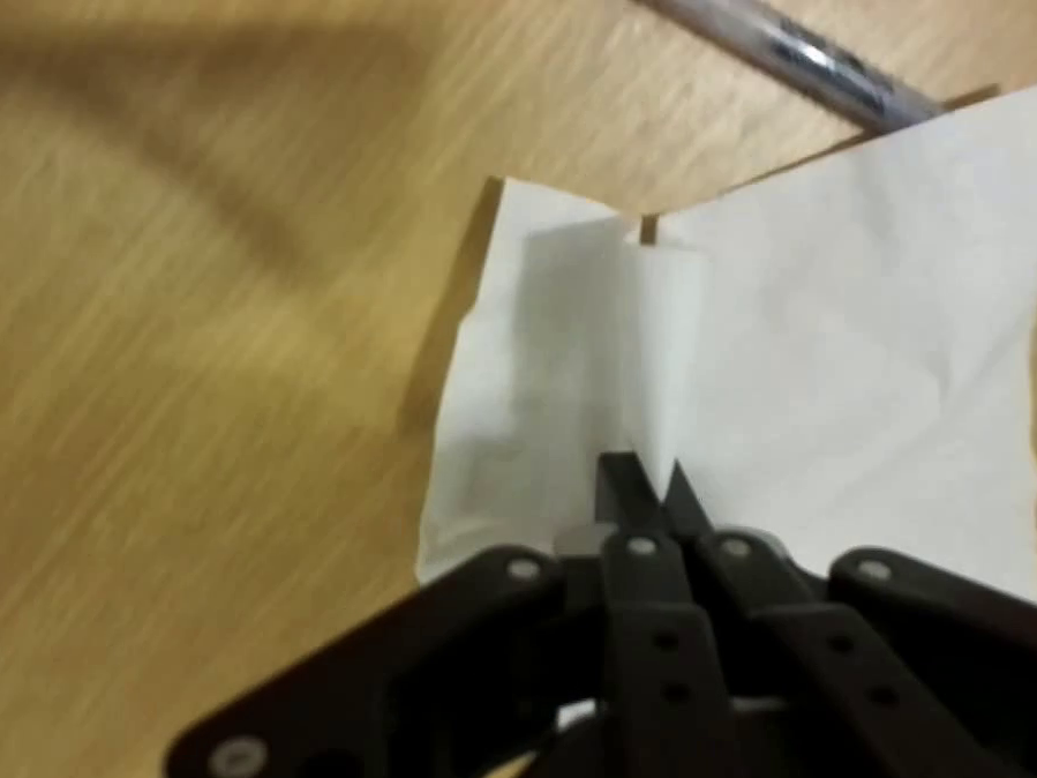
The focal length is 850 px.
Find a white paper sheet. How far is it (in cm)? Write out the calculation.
Pixel: (784, 350)
Edge pixels: (463, 322), (1029, 343)
Size in the image = sqrt((1029 - 463)^2 + (343 - 322)^2) = 566 px
Physical size: about 12.7 cm
Depth = focal length * physical size / size in the image = 850 * 12.7 / 566 = 19.1 cm
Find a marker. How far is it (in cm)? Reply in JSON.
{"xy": [872, 105], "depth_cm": 17.1}
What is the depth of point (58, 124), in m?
0.165
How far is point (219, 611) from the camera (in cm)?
20.5
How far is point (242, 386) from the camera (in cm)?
18.7
